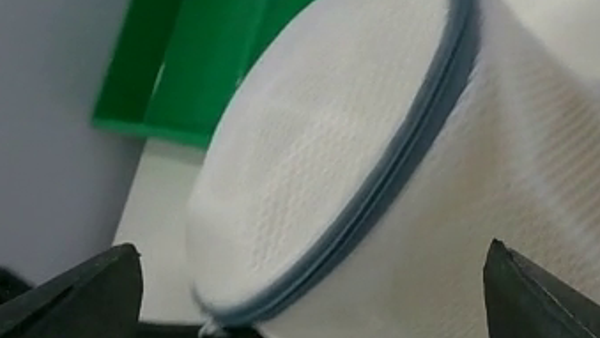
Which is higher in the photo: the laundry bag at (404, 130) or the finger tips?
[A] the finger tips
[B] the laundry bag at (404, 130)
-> [B]
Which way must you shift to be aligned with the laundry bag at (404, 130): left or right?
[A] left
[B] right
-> [B]
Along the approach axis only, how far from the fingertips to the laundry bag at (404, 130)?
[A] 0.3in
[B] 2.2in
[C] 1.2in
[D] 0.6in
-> [B]
